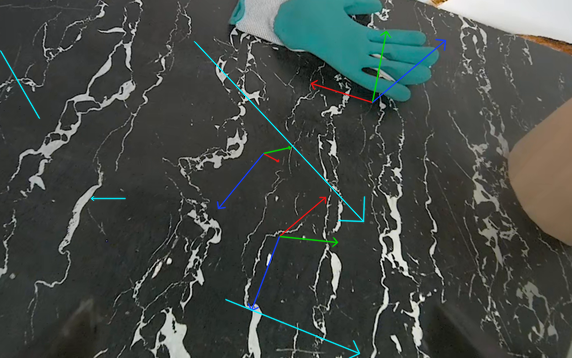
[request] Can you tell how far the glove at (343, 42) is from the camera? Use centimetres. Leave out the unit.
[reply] 34.1
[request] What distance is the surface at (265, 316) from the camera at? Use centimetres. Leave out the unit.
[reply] 25.8
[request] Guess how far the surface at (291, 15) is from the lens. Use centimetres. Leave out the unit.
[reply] 34.1
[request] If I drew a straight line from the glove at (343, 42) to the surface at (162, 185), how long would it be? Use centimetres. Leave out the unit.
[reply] 22.0
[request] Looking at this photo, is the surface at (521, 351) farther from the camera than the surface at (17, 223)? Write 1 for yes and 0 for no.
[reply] 1
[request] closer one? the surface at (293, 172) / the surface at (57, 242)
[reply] surface at (57, 242)
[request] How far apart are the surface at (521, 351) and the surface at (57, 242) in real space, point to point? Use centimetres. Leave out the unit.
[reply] 36.2
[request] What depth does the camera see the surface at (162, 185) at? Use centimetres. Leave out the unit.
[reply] 26.7
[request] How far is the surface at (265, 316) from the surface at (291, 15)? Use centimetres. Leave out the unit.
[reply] 26.6
